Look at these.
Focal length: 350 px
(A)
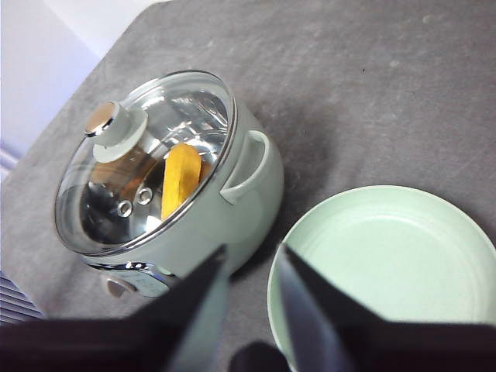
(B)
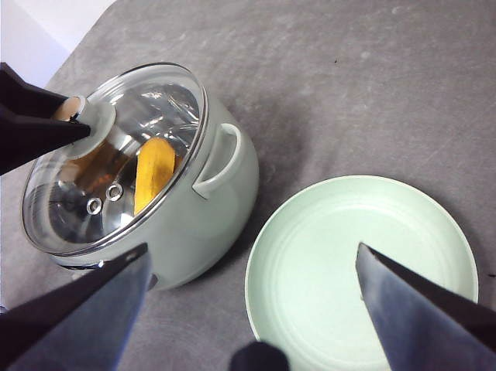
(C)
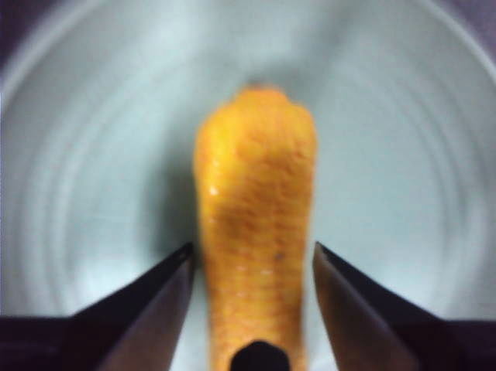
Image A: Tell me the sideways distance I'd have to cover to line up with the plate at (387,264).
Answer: right: 4.9 in
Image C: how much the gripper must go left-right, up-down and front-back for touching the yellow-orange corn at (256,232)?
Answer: right: 0.0 in, then up: 0.9 in, then back: 0.9 in
